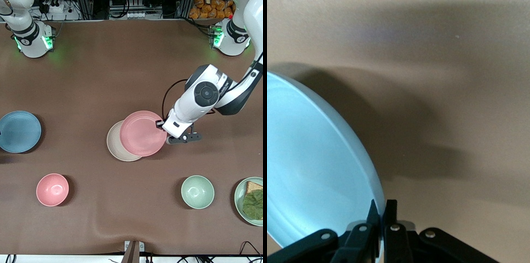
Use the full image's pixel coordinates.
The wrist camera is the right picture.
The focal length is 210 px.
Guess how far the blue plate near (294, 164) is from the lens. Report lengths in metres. 0.205 metres
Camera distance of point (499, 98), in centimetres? 14.5 centimetres
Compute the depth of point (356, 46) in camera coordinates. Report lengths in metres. 0.162 metres
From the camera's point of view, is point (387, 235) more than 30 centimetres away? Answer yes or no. no
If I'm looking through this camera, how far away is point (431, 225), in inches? 8.9 inches
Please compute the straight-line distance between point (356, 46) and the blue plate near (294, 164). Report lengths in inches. 5.0 inches
